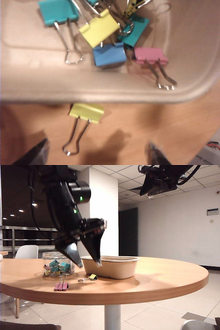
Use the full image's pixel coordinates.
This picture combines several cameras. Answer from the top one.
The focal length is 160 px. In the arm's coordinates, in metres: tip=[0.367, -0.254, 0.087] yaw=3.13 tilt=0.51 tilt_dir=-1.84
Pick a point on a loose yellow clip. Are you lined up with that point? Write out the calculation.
Loose yellow clip: at (85, 112)
Spot straight below the gripper: (95, 125)
Error right in the image ≈ -0.008 m
Error up in the image ≈ 0.011 m
Image right, in the arm's axes = (cos(yaw), sin(yaw)) = (cos(3.13), sin(3.13)) = (-1.000, 0.012)
Image up, in the arm's axes = (-sin(yaw), cos(yaw)) = (-0.012, -1.000)
Move = error right × image right + error up × image up = -0.008 × (-1.000, 0.012) + 0.011 × (-0.012, -1.000) = (0.008, -0.011) m
Target = tip + move = (0.367, -0.254) + (0.008, -0.011) = (0.375, -0.265) m
Length of the move = √(0.008² + (-0.011)²) = 0.014 m
Lined up (within 0.02 m)? 0.014 < 0.02, so yes
